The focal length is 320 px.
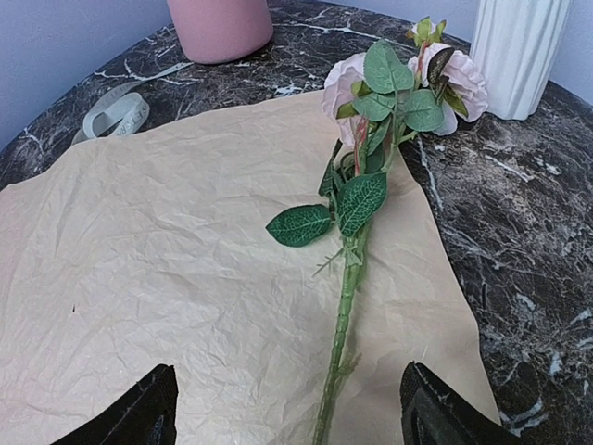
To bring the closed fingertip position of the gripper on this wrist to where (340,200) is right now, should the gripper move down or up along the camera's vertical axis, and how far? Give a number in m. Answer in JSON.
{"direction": "up", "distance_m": 0.065}

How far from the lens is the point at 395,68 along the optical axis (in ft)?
0.66

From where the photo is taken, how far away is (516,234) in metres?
0.18

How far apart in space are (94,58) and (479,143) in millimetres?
650

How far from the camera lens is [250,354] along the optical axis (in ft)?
0.56

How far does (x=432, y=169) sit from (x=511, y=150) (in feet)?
0.28

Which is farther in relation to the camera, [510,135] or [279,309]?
[510,135]

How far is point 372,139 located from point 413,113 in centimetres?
3.6

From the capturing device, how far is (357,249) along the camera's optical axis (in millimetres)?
183

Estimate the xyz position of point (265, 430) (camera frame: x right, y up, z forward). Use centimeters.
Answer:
(-1.2, -11.1, 14.5)

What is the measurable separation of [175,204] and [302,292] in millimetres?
124

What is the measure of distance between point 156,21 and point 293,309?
649mm

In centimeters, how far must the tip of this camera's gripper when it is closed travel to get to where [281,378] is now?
7.4

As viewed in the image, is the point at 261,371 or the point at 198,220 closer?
the point at 261,371

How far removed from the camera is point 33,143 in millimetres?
367

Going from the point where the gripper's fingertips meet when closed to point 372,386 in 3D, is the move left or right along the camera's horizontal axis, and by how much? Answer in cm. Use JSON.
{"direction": "right", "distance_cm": 4.5}

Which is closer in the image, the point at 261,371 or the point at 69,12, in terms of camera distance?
the point at 261,371

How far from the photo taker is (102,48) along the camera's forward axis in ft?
1.59

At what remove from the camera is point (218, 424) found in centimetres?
14.9

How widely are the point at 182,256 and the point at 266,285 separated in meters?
0.07

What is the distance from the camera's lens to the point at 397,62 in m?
0.20

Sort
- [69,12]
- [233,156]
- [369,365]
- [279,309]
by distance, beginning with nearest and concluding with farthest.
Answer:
[369,365], [279,309], [233,156], [69,12]

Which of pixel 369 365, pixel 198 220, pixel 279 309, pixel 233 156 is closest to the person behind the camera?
pixel 369 365

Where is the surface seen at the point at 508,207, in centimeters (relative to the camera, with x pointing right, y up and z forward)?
(16.2, 1.2, 19.4)

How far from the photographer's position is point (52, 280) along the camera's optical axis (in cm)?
22.0

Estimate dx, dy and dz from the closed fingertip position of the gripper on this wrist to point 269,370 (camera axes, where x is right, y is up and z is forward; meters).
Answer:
(-0.011, -0.029, 0.069)

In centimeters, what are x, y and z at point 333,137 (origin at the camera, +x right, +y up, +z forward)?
(3.7, 7.0, 25.4)
